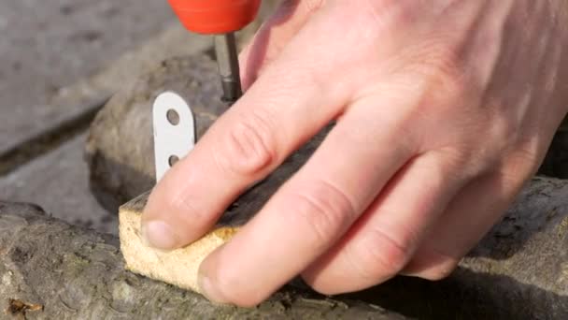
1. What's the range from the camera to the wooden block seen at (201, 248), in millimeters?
503 mm.
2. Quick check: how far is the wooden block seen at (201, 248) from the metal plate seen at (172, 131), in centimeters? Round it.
5 cm.
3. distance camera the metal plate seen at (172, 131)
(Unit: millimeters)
530 mm.
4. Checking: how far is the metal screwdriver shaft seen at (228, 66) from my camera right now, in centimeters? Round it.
55 cm.
